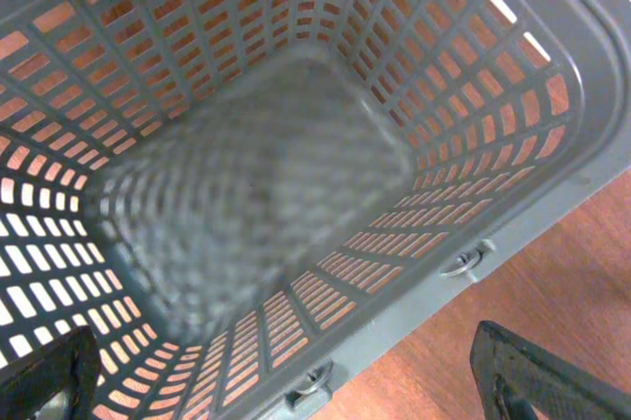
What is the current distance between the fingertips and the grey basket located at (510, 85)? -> Something like 285mm.
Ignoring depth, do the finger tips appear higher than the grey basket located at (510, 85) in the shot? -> No.
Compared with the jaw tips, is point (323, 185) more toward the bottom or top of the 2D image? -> Point (323, 185) is closer to the top edge than the jaw tips.
